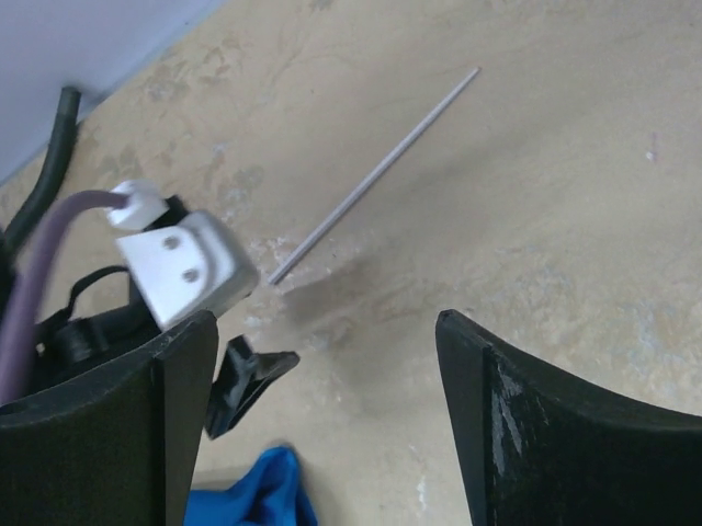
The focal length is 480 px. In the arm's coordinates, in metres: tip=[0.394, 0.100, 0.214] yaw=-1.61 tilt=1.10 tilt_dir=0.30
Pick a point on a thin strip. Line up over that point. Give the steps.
Thin strip: pixel (408, 141)
Going straight down, the gripper lands at: (494, 318)
Error right in the picture ≈ -0.056 m
Error up in the picture ≈ 0.131 m
Picture right, in the arm's axes = (cos(yaw), sin(yaw)) = (cos(-1.61), sin(-1.61)) = (-0.039, -0.999)
Picture up, in the arm's axes = (-sin(yaw), cos(yaw)) = (0.999, -0.039)
Move = error right × picture right + error up × picture up = -0.056 × (-0.039, -0.999) + 0.131 × (0.999, -0.039) = (0.133, 0.051) m
Goal = tip + move = (0.394, 0.100) + (0.133, 0.051) = (0.527, 0.151) m
Distance to move = √(0.133² + 0.051²) = 0.142 m
Lined up before the move (within 0.02 m)? 0.142 ≥ 0.02, so no
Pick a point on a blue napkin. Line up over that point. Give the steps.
Blue napkin: pixel (265, 501)
Going straight down, the gripper lands at: (494, 318)
Error right in the picture ≈ -0.178 m
Error up in the picture ≈ -0.145 m
Picture right, in the arm's axes = (cos(yaw), sin(yaw)) = (cos(-1.61), sin(-1.61)) = (-0.039, -0.999)
Picture up, in the arm's axes = (-sin(yaw), cos(yaw)) = (0.999, -0.039)
Move = error right × picture right + error up × picture up = -0.178 × (-0.039, -0.999) + (-0.145) × (0.999, -0.039) = (-0.138, 0.183) m
Goal = tip + move = (0.394, 0.100) + (-0.138, 0.183) = (0.256, 0.283) m
Distance to move = √((-0.138)² + 0.183²) = 0.229 m
Lined up before the move (within 0.02 m)? 0.229 ≥ 0.02, so no
